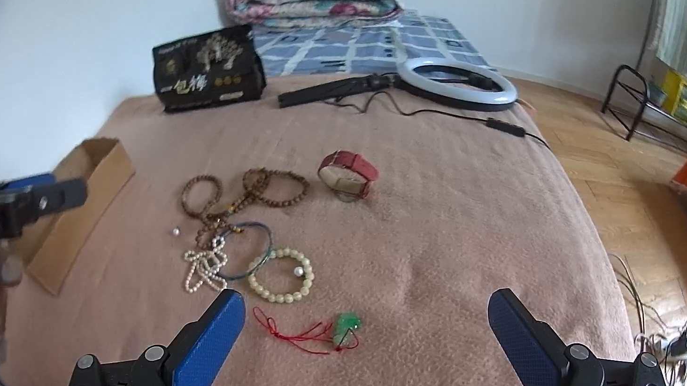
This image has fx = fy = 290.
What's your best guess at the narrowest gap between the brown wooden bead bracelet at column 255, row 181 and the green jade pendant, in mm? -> 139 mm.
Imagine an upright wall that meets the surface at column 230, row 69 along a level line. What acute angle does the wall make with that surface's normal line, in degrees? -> 70°.
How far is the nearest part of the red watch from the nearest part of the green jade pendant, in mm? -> 127 mm.
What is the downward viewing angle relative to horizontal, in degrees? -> 43°.
